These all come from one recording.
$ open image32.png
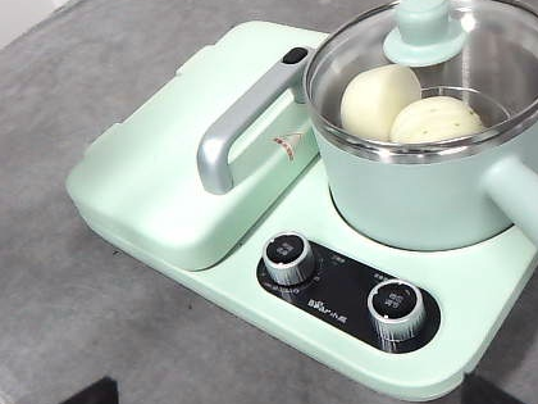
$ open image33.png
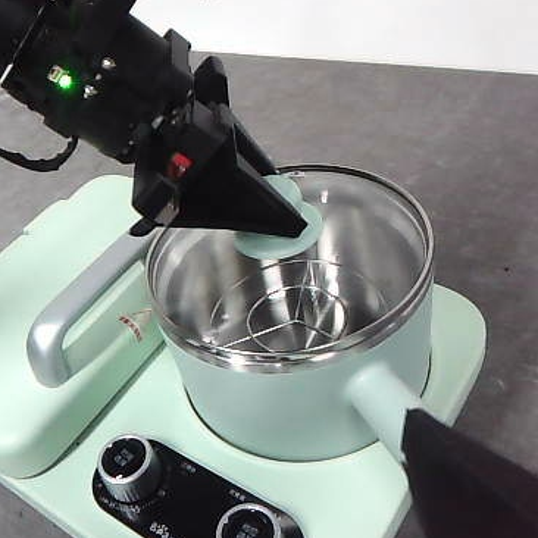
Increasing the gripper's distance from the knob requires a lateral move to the right.
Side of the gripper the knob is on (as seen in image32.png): right
